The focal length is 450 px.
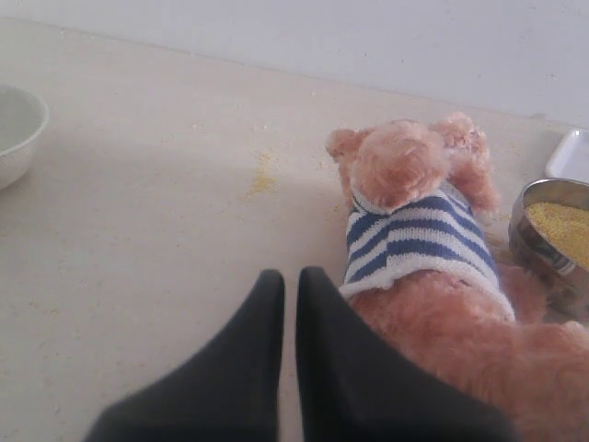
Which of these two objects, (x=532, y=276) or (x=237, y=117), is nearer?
(x=532, y=276)

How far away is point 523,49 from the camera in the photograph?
2.066ft

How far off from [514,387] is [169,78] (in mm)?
528

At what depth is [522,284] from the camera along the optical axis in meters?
0.353

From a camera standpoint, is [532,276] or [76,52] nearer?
[532,276]

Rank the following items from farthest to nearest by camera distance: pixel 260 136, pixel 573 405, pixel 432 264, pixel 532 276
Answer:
pixel 260 136 > pixel 532 276 > pixel 432 264 > pixel 573 405

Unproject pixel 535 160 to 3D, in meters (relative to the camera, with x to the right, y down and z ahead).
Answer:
(0.310, -0.051, 0.584)

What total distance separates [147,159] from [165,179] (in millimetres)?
35

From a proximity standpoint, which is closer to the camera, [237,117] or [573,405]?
[573,405]

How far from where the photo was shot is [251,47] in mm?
646

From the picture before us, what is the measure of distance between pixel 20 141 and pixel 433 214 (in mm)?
341

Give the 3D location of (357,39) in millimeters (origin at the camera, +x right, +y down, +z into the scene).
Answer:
(90, -224, 632)

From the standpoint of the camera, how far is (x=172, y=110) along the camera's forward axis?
525 millimetres

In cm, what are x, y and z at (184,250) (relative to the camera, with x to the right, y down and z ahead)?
(-8.5, 3.9, 35.5)

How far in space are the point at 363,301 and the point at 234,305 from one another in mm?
111

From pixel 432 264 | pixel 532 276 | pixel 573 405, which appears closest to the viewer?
pixel 573 405

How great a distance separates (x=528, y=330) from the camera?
198 millimetres

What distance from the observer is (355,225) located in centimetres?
29.3

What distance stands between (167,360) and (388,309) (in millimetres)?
141

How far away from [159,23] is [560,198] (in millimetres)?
535

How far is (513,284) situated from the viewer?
351 millimetres

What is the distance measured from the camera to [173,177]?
427 millimetres

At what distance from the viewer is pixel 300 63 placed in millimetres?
659
